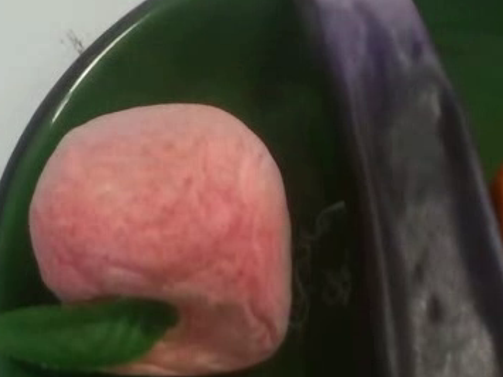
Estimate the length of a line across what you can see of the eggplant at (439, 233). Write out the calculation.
Physical size ≈ 3.3 cm
Edge pixels: (358, 247), (496, 224)
Size in the image = √((496 - 358)² + (247 - 224)²) = 140 px
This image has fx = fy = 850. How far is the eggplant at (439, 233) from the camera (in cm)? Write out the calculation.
Depth = focal length × physical size / size in the image = 850 × 3.3 / 140 = 20.0 cm
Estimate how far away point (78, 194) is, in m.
0.195
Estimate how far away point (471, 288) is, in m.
0.201
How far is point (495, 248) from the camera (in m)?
0.204
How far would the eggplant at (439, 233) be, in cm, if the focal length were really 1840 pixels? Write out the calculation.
Depth = focal length × physical size / size in the image = 1840 × 3.3 / 140 = 43.4 cm
